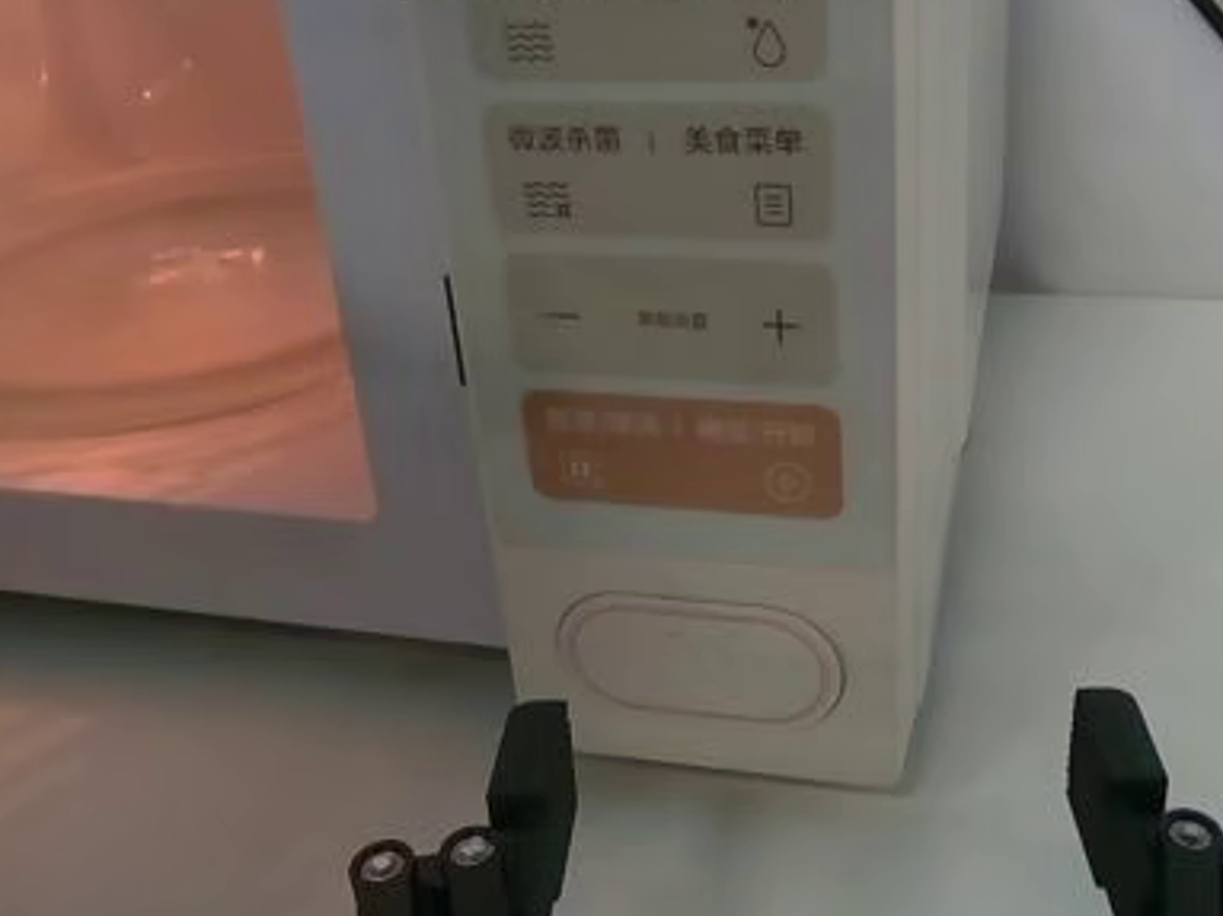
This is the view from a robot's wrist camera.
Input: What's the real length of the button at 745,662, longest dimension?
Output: I make the button at 745,662 about 56 mm.
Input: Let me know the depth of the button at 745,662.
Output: Somewhere near 244 mm.
